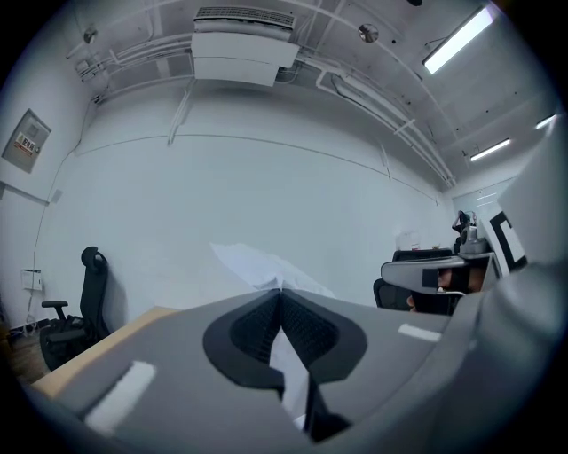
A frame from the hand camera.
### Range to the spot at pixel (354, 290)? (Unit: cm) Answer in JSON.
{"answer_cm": 109.4}

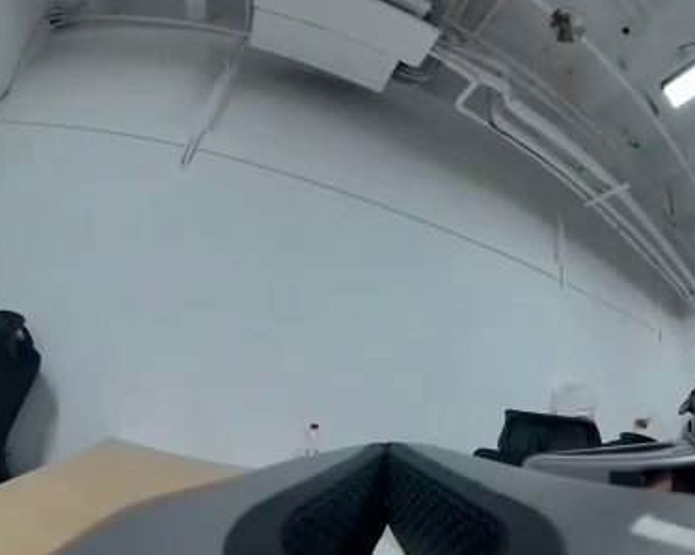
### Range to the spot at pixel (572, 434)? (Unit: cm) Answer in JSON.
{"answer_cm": 57.7}

